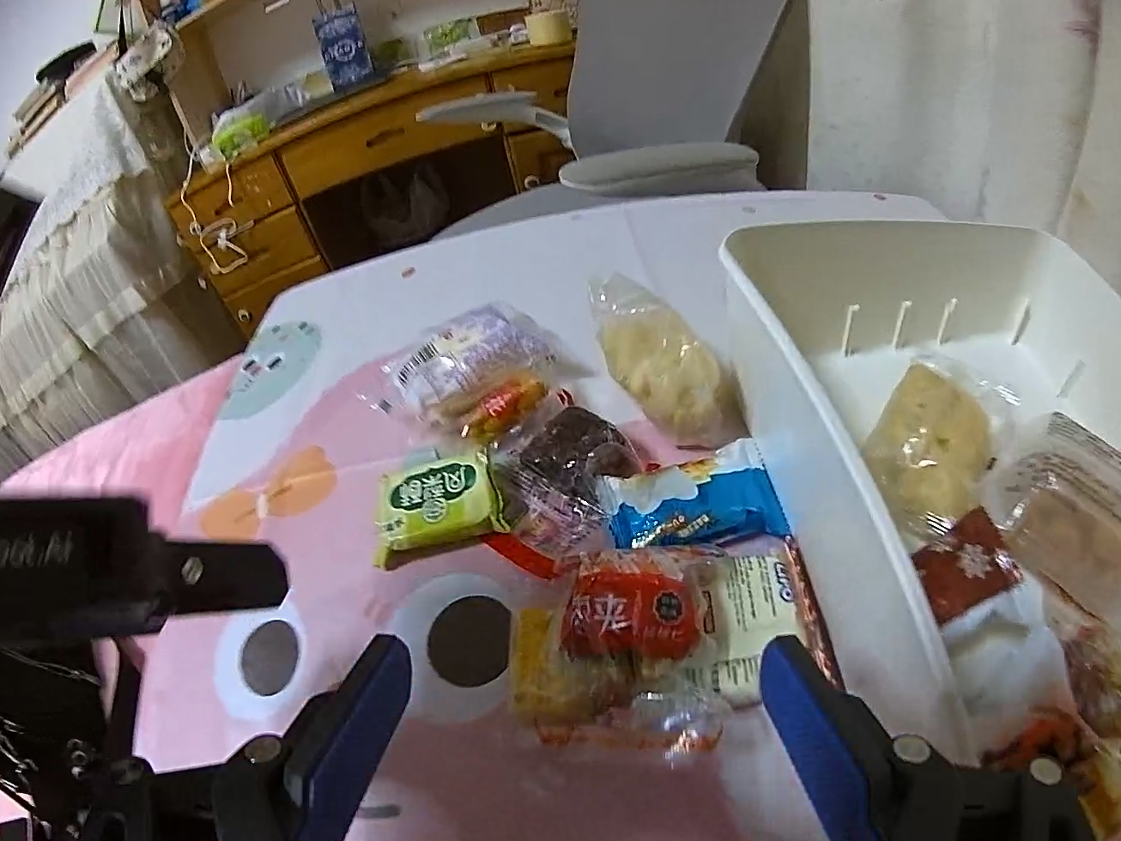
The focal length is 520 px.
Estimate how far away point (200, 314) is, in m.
1.083
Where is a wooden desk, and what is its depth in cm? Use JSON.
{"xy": [378, 139], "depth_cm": 87.1}
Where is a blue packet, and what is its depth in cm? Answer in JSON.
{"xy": [695, 508], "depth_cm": 21.2}
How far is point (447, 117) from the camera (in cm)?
73.0
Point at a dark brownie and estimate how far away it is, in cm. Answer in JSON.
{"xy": [575, 444], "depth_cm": 24.2}
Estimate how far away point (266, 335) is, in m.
0.393
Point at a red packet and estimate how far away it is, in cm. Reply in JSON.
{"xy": [635, 611], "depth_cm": 16.7}
